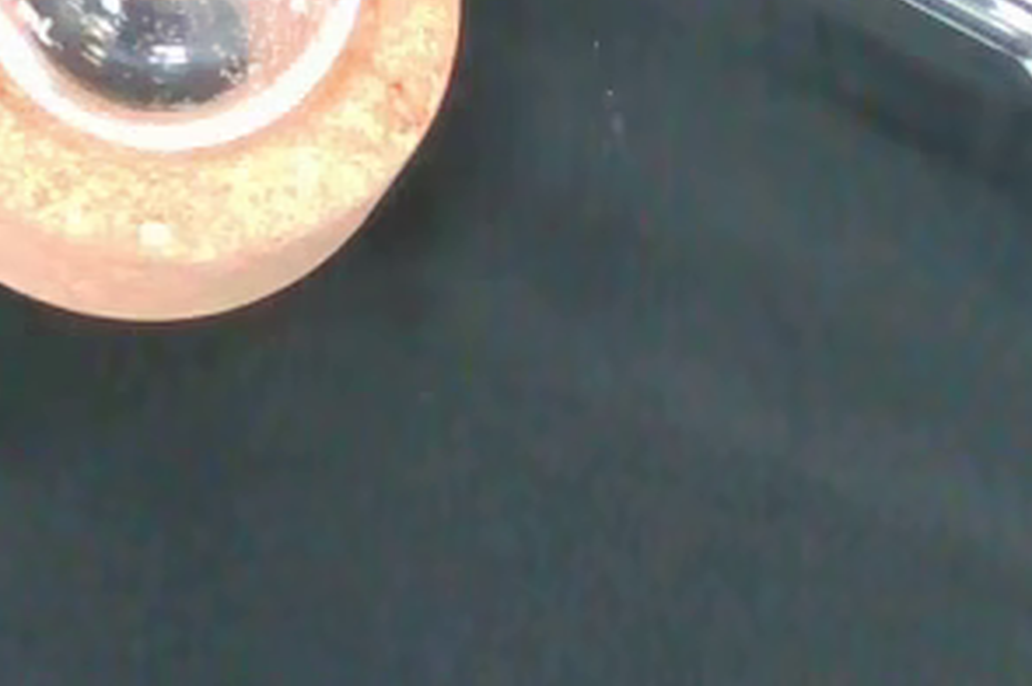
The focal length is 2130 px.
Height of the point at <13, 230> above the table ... 2.1 cm
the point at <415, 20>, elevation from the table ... 2.9 cm
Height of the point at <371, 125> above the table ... 2.9 cm
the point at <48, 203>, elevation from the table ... 2.8 cm
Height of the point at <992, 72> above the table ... 0.0 cm
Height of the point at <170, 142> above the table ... 2.9 cm
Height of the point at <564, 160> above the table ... 0.0 cm
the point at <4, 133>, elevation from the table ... 2.9 cm
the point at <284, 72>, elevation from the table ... 3.3 cm
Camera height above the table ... 27.9 cm
